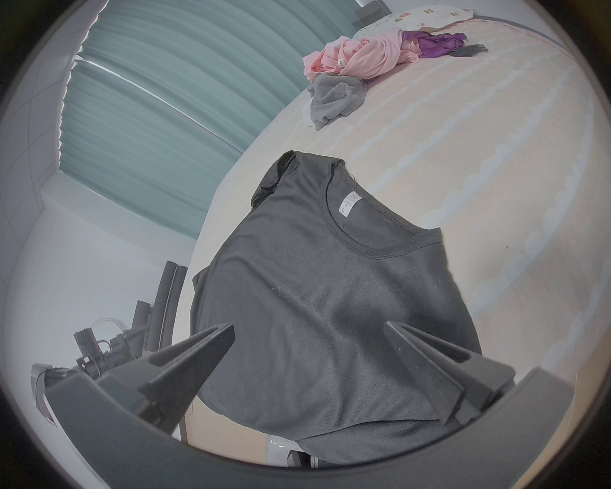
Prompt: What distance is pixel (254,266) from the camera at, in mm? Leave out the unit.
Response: 291

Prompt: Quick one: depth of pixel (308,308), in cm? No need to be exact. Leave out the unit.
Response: 17

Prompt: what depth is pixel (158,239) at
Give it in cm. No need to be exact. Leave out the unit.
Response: 184

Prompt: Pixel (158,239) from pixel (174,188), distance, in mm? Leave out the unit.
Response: 842

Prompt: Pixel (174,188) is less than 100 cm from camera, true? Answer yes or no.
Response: No

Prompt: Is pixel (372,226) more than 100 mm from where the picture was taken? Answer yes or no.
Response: Yes

